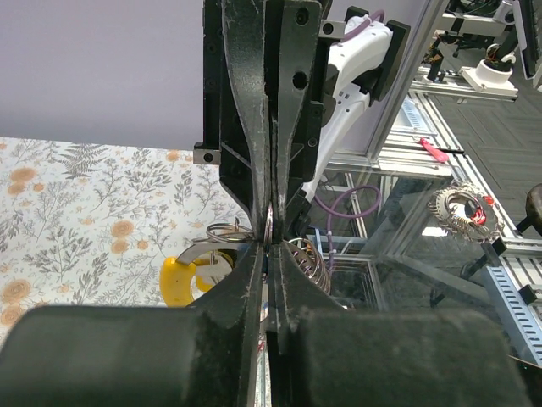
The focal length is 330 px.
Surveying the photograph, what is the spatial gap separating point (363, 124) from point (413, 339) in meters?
0.82

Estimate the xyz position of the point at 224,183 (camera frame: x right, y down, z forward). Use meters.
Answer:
(-0.028, -0.014, 0.193)

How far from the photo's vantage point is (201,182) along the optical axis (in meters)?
0.72

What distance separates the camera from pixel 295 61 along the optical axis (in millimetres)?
163

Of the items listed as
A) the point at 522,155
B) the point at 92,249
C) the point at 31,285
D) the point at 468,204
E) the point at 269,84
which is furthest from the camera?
the point at 522,155

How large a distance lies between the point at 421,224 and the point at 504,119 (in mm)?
2874

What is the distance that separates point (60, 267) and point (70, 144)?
0.34m

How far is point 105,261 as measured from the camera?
22.08 inches

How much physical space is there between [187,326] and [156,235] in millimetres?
616

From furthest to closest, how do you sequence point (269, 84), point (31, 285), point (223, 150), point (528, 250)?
point (528, 250) > point (31, 285) > point (223, 150) > point (269, 84)

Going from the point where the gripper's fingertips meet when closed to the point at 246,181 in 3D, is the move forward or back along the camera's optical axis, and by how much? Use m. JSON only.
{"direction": "forward", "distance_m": 0.039}

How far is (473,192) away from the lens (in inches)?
31.14

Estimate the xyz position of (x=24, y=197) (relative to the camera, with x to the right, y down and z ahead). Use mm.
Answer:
(-483, -21, 634)

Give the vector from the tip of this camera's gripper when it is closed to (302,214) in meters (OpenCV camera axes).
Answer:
(0.050, -0.008, 0.366)

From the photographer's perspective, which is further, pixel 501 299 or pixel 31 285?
pixel 501 299

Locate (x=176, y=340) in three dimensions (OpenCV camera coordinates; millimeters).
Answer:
(-9, 13, 32)

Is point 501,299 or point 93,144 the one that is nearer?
point 501,299

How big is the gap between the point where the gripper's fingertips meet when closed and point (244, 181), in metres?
0.05

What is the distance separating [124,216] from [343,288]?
431 mm

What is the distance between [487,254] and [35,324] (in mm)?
805

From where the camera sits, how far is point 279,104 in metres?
0.16

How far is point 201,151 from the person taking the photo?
20.5 cm

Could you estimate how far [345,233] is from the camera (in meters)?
0.67

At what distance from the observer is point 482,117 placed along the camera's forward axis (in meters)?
2.86

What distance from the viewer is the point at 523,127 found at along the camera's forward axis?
2.81m

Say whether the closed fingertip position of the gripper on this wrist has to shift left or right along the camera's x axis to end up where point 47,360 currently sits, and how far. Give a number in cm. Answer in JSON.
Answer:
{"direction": "left", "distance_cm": 1.7}

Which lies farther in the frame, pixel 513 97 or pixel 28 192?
pixel 513 97
